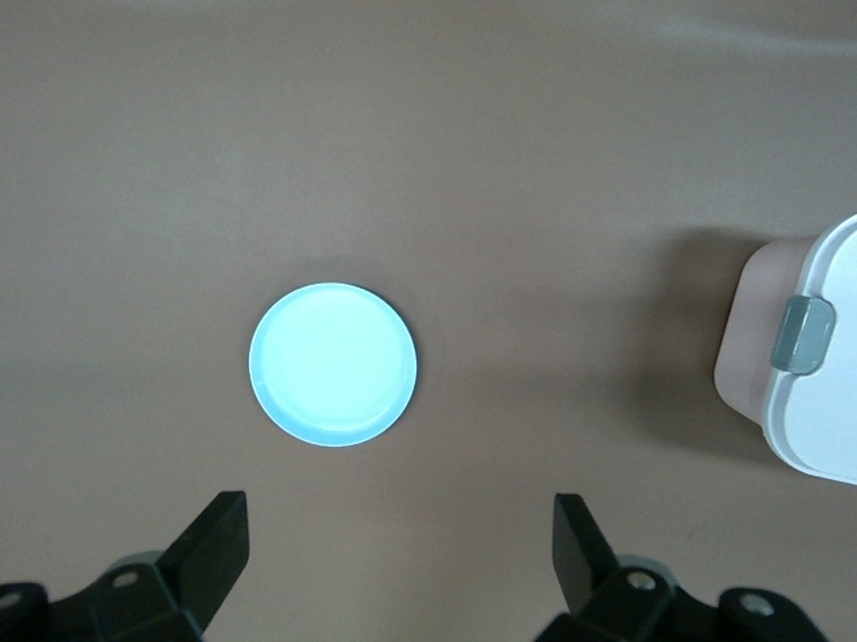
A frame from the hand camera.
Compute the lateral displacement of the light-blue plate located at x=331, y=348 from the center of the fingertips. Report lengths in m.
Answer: left 0.105
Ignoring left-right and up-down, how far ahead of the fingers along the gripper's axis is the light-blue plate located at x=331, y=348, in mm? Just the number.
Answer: 425
